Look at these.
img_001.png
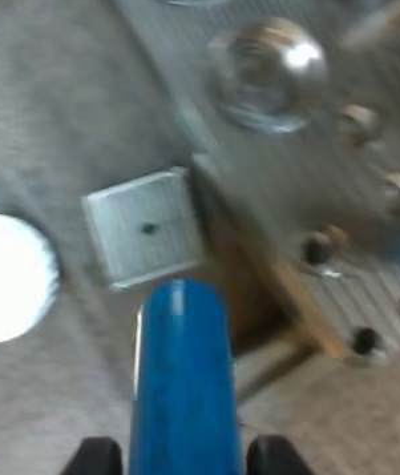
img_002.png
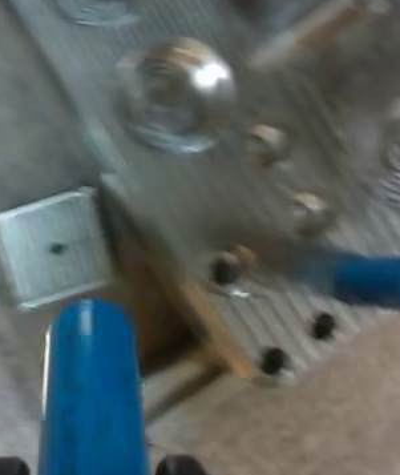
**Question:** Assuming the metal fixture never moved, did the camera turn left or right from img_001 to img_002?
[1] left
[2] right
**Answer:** [2] right

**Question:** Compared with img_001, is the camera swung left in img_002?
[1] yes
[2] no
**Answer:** [2] no

